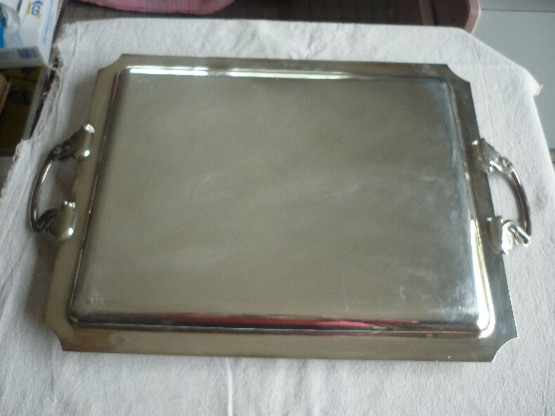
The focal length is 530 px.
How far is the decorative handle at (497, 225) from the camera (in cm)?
60.9
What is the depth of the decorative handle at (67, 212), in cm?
60.2
